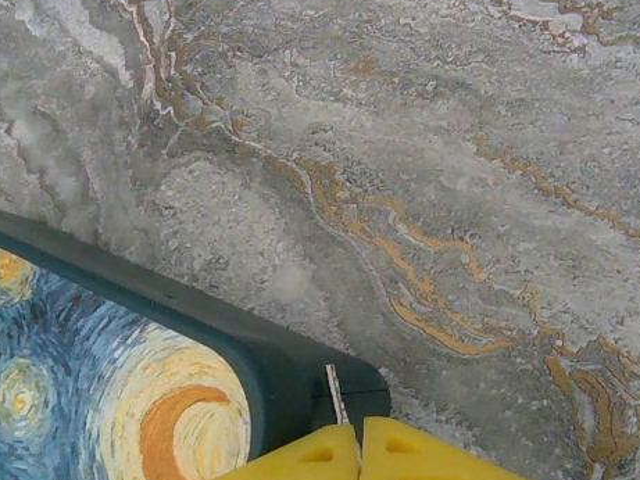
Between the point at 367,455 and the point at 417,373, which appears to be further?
the point at 417,373

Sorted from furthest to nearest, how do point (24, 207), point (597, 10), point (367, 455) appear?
point (24, 207) > point (597, 10) > point (367, 455)

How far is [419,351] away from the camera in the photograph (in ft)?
0.489

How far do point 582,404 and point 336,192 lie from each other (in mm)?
91

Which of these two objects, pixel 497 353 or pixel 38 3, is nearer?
pixel 497 353

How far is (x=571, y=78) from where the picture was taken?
0.150 meters

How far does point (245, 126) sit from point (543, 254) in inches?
4.22

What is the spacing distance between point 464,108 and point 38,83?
0.598 ft

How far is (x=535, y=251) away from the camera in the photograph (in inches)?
5.63

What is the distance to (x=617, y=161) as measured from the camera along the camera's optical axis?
140 millimetres

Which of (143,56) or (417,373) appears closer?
(417,373)

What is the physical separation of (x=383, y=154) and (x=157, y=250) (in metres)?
0.086

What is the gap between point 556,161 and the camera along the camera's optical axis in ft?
0.480

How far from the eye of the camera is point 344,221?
16.7 cm

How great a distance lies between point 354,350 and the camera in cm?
15.7

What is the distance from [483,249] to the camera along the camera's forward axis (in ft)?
0.487

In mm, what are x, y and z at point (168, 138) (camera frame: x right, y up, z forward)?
(-55, 37, 202)

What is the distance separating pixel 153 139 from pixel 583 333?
0.523 feet

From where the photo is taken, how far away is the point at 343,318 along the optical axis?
0.526 ft

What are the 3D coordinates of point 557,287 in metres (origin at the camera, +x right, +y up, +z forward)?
(0.063, -0.013, 0.139)

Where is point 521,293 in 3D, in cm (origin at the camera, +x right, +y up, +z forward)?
(5.4, -1.4, 14.2)

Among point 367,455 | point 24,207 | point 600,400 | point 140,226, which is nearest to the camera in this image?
point 367,455

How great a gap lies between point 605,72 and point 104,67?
0.607 ft
